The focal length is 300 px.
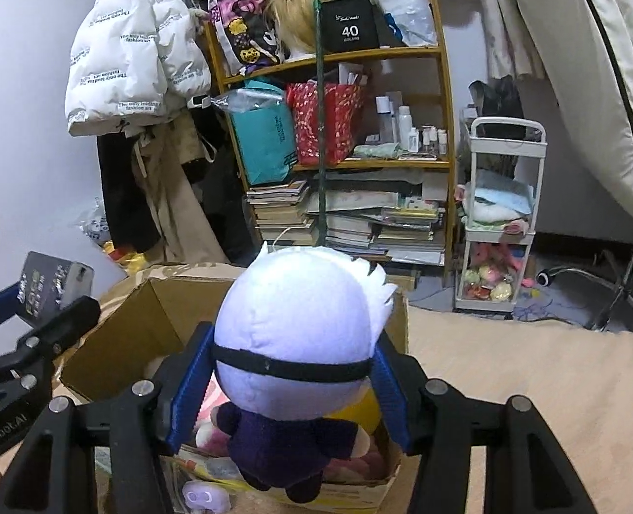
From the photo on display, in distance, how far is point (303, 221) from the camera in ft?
3.33

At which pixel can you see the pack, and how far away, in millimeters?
[50,288], 117 millimeters

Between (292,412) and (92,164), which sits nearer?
(292,412)

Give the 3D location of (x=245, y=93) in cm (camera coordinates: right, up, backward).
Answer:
(-20.6, 49.1, -80.6)

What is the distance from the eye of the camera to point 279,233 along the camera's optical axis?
1.07m

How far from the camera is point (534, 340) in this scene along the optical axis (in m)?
0.27

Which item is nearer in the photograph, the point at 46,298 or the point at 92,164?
the point at 46,298

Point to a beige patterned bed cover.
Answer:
[538,391]

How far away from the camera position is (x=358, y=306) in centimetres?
10.4

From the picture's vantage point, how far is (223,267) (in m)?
0.53

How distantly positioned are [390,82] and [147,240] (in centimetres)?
105.1

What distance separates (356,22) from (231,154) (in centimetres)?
66.5

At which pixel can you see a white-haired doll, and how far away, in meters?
(296, 342), 0.093 meters

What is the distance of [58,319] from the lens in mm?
106

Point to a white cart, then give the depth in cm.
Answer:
(503, 219), 65.5 cm

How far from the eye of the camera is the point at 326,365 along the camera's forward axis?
3.67 inches

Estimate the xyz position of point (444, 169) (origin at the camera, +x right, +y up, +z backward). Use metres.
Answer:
(0.383, 0.255, -0.824)

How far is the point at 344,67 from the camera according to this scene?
729 mm

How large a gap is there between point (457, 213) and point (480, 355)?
678 millimetres

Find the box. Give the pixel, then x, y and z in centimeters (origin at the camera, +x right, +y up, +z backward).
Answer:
(119, 347), at (-18.1, -8.6, -23.1)

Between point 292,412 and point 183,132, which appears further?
point 183,132

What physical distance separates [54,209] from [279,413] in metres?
1.25
